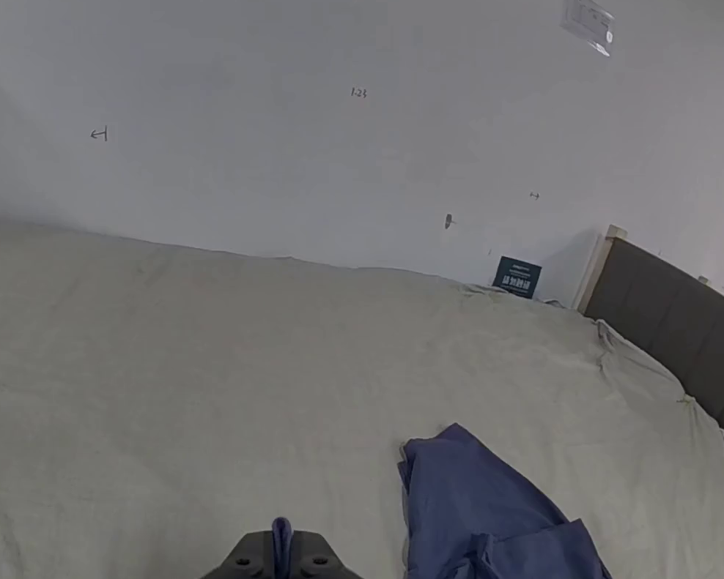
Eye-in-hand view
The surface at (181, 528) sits 28.4 cm from the camera.
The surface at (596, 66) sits 112.8 cm from the camera.
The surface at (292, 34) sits 92.3 cm from the camera.
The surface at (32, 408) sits 33.4 cm from the camera.
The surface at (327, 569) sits 7.8 cm from the camera.
